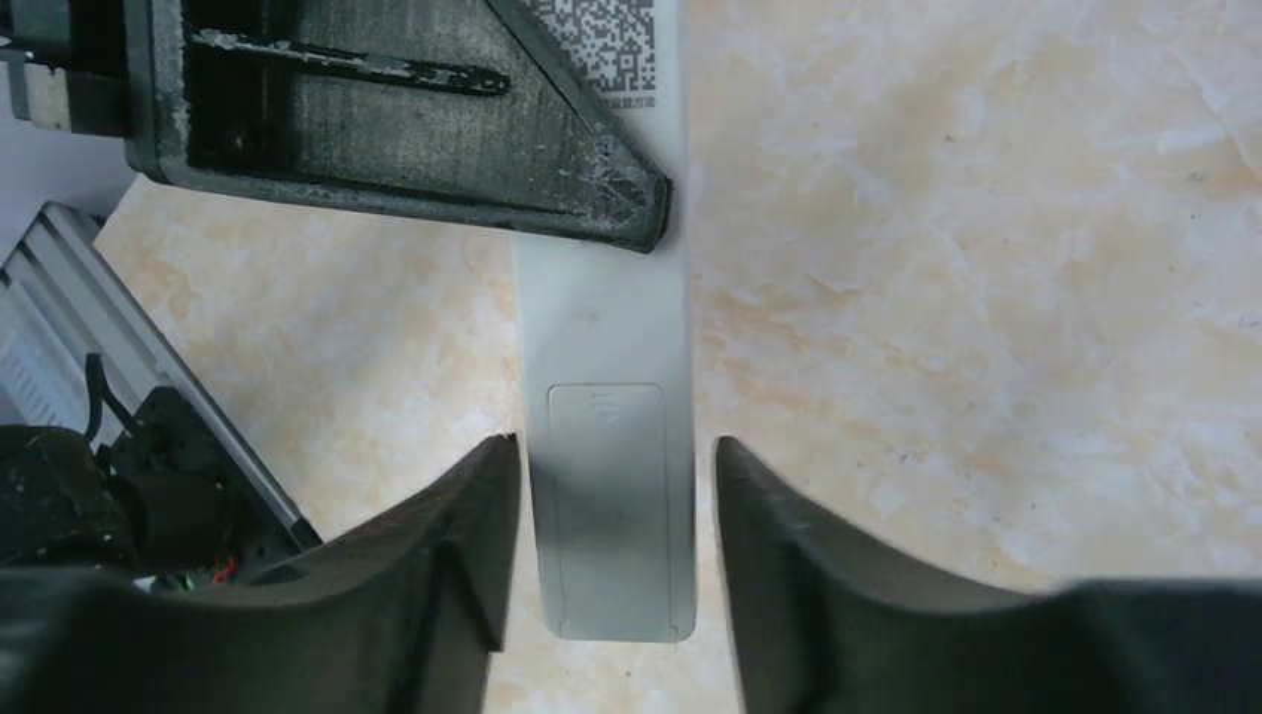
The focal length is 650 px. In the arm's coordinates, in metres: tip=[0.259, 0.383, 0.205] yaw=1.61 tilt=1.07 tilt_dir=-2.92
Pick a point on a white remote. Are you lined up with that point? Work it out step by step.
White remote: pixel (610, 521)
Spot straight below the gripper: (614, 450)
Error right in the picture ≈ 0.002 m
Error up in the picture ≈ -0.016 m
Picture right, in the arm's axes = (cos(yaw), sin(yaw)) = (cos(1.61), sin(1.61)) = (-0.039, 0.999)
Picture up, in the arm's axes = (-sin(yaw), cos(yaw)) = (-0.999, -0.039)
Move = error right × picture right + error up × picture up = 0.002 × (-0.039, 0.999) + (-0.016) × (-0.999, -0.039) = (0.016, 0.003) m
Target = tip + move = (0.259, 0.383) + (0.016, 0.003) = (0.275, 0.386) m
Length of the move = √(0.016² + 0.003²) = 0.016 m
Lined up (within 0.02 m)? 0.016 < 0.02, so yes
